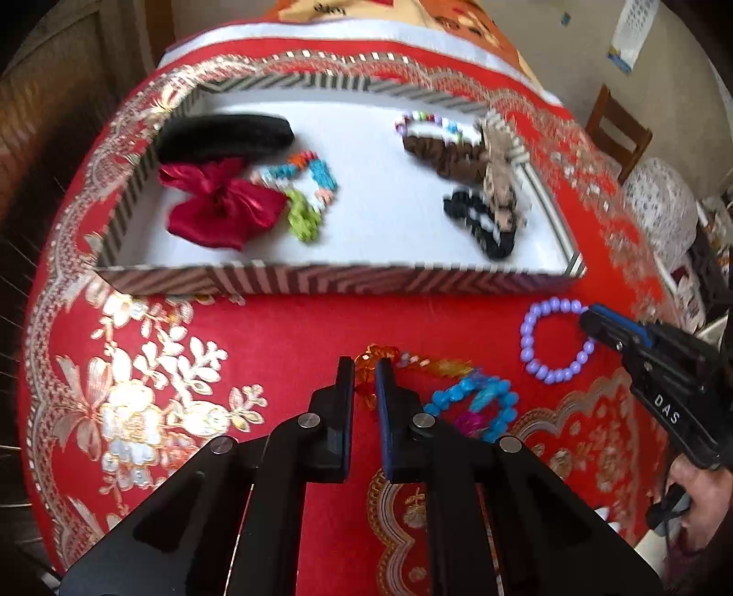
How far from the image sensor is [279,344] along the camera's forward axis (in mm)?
147

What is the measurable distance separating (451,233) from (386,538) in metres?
0.203

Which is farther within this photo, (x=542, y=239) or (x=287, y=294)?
(x=542, y=239)

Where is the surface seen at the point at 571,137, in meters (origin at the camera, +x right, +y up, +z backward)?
(0.377, 0.295, -0.343)

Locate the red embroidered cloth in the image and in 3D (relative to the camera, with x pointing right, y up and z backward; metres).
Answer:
(275, 335), at (-0.047, -0.019, -0.148)

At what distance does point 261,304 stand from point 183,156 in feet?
0.420

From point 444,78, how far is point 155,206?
1.208 feet

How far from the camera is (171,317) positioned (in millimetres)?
140

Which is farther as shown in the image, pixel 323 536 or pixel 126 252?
pixel 126 252

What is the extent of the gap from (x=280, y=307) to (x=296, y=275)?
0.030 meters

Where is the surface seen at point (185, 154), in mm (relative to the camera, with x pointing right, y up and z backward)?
(-128, 105, -155)

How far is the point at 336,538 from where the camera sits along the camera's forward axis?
0.110m

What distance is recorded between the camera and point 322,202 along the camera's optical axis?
183mm

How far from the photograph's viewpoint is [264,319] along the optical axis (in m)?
0.150

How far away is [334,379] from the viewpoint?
0.145 m

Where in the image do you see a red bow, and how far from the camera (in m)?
(220, 206), 0.145 m

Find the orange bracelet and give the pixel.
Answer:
[367, 362]

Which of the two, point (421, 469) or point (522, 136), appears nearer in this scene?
point (421, 469)

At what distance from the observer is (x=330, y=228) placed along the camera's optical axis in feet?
0.589

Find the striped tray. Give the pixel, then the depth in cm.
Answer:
[321, 278], 13.9 cm

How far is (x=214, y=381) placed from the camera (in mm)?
132
